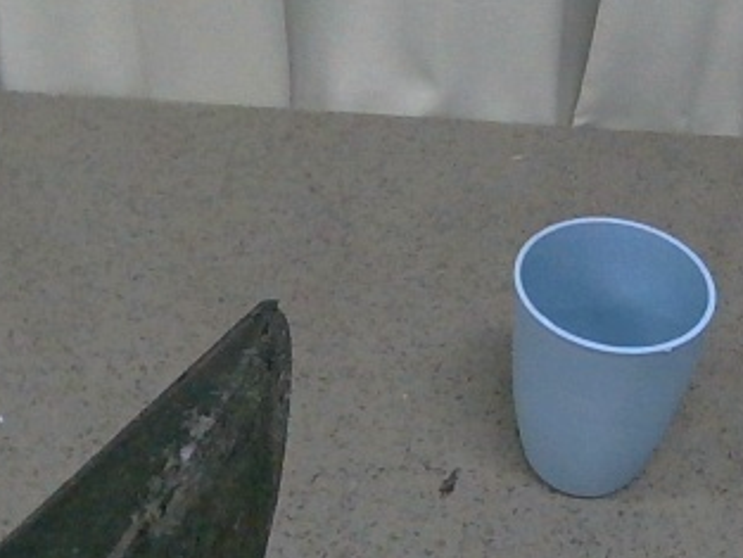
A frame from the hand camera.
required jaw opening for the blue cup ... 71 mm
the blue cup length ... 115 mm
